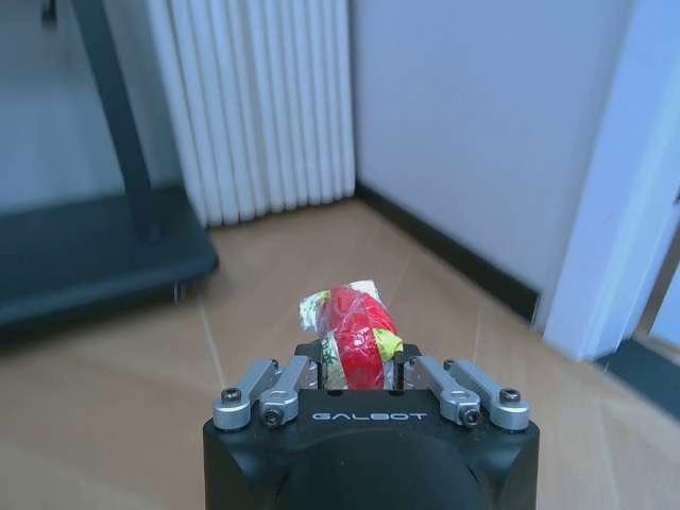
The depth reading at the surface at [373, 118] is 901 mm.
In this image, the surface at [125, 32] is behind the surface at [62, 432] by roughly 341 mm.
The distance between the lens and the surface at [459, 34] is 623 mm.
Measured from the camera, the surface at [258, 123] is 864 mm away.
